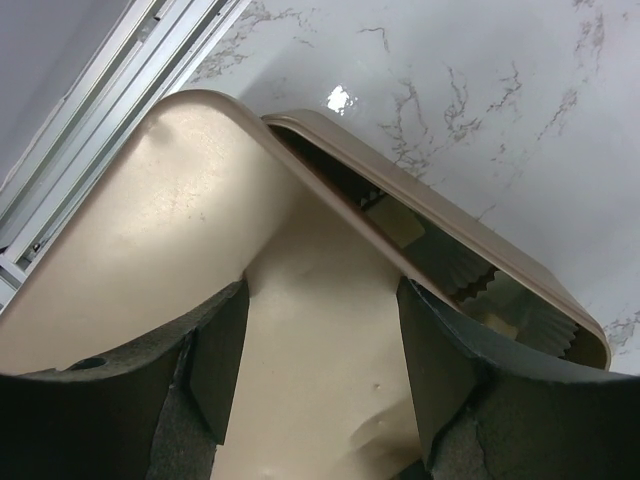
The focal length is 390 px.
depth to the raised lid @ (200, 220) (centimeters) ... 14.5
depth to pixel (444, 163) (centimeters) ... 19.8
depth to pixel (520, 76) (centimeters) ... 18.0
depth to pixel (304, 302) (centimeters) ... 15.9
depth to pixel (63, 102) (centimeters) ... 26.3
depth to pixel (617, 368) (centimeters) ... 22.5
